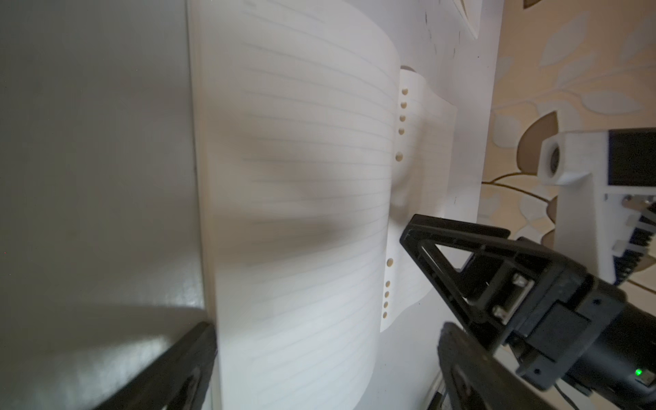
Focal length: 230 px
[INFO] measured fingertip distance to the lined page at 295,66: 113 millimetres
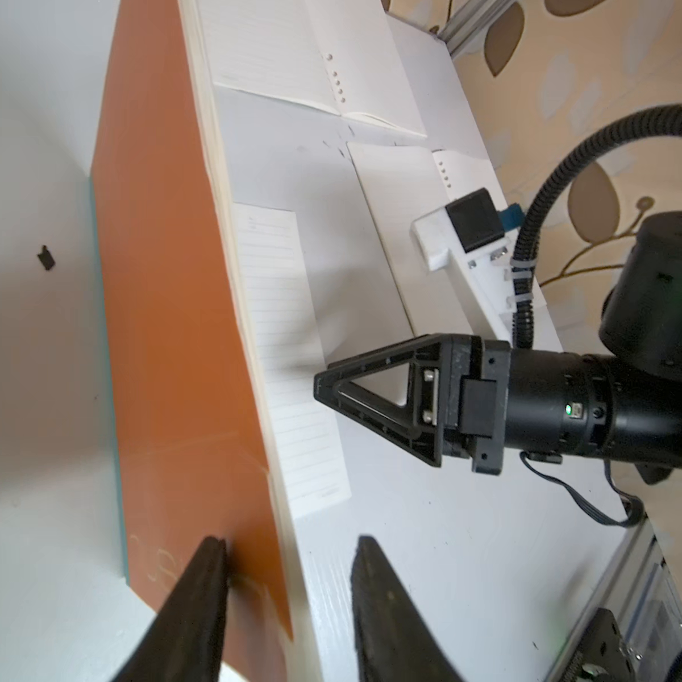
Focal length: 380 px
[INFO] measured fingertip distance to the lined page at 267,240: 233 millimetres
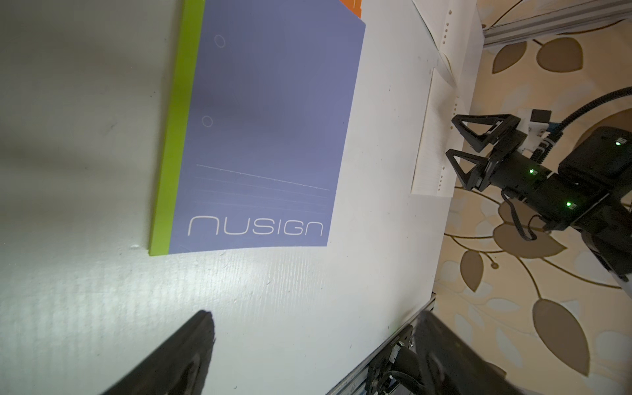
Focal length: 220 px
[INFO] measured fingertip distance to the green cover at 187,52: 155 millimetres
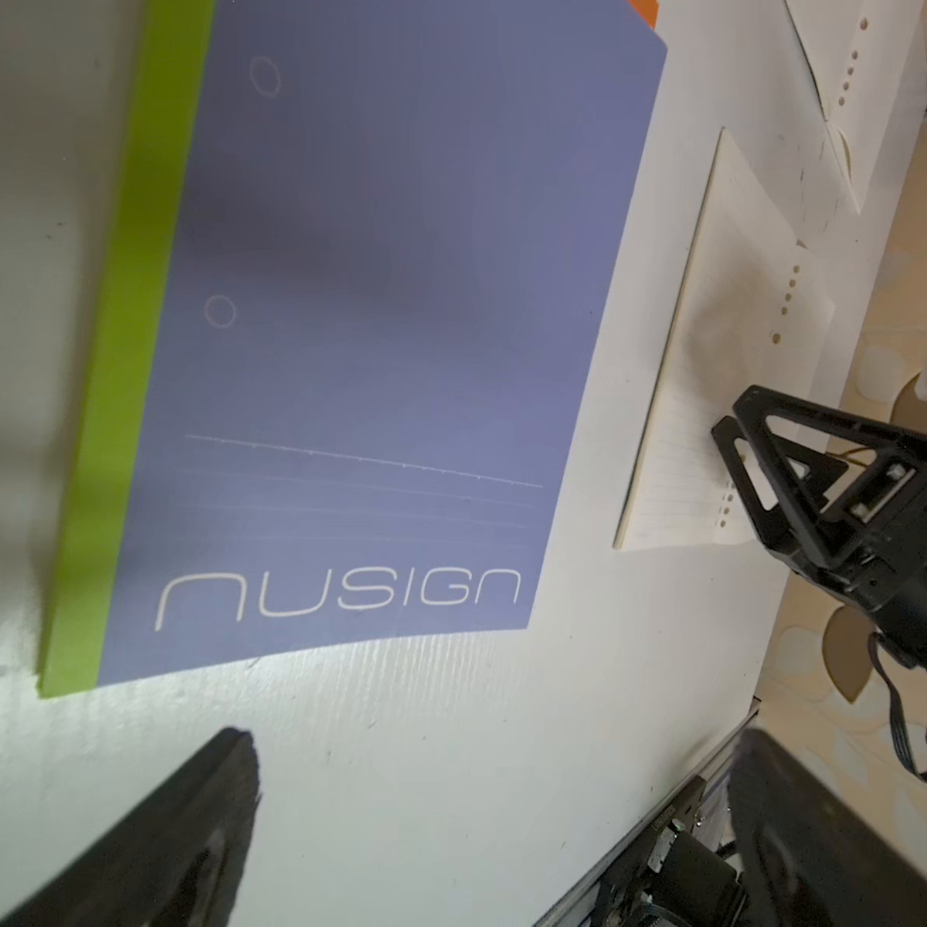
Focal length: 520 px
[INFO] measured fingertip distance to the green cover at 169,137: 129 millimetres
